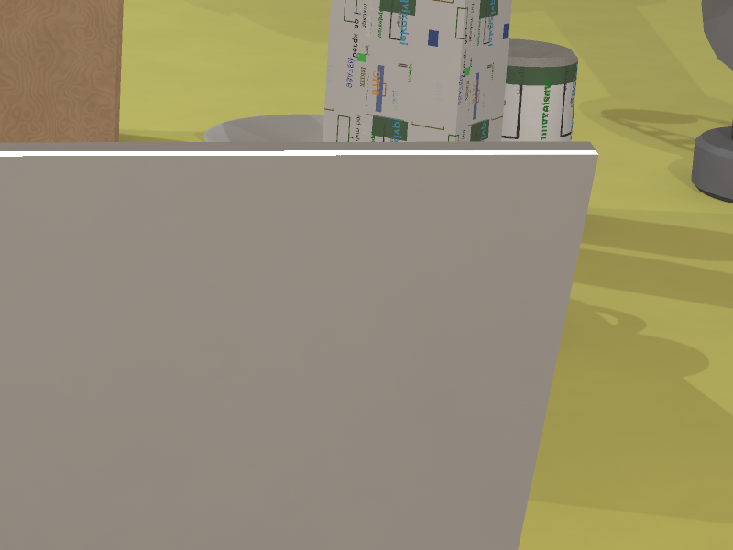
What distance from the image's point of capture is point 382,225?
2.623ft

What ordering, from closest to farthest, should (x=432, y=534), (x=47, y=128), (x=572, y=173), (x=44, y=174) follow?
(x=44, y=174), (x=572, y=173), (x=432, y=534), (x=47, y=128)

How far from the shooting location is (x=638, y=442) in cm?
115.7

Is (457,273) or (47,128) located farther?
(47,128)

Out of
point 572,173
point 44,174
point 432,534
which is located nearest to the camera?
point 44,174

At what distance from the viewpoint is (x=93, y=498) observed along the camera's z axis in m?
0.83

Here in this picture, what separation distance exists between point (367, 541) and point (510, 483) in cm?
5.5

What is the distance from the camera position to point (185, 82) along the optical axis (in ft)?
6.36

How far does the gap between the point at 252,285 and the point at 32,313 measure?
0.07m

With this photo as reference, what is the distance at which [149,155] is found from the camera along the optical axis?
0.76 m

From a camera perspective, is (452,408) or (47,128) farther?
(47,128)

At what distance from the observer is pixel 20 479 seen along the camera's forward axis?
81.7 cm

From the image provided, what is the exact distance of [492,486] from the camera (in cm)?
86.9

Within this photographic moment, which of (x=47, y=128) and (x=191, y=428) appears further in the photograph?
(x=47, y=128)

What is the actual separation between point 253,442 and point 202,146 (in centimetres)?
11.5

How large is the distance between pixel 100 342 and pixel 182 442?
0.05 m

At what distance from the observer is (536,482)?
1095 mm

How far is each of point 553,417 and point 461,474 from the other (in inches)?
12.88

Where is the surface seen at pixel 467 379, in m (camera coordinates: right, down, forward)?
(0.035, 0.036, 0.842)

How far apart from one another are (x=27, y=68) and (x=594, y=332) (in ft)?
1.17

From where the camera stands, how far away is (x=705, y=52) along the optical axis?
2.22m

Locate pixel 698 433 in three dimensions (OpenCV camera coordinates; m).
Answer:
(0.159, 0.076, 1.176)

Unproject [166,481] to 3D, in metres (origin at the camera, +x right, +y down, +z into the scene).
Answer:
(-0.068, 0.070, 0.832)
